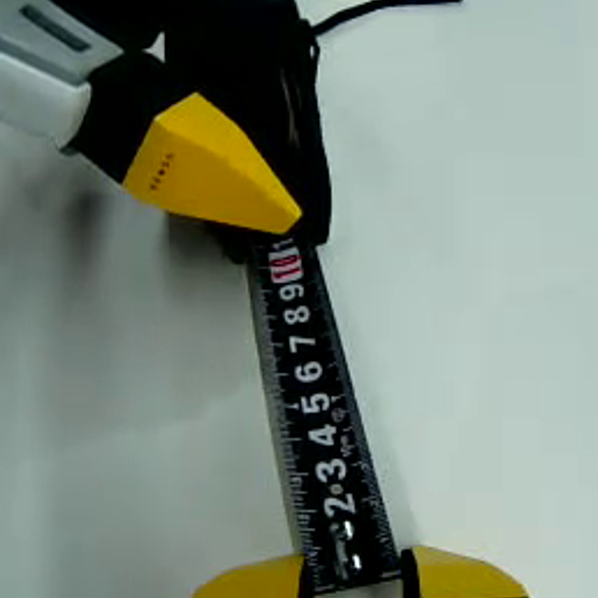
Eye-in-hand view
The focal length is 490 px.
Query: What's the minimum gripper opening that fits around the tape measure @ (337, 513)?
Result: Approx. 2.3 centimeters
